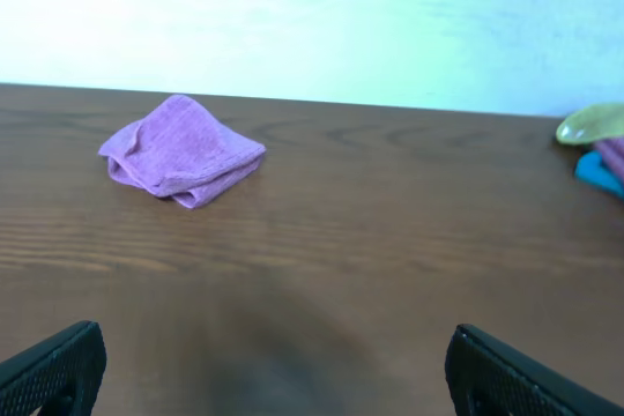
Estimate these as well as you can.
* **remaining gripper advance to the purple cloth at 175,154:** 34.6 centimetres.
* **TCP lateral offset to the purple cloth at 175,154:** 11.3 centimetres left.
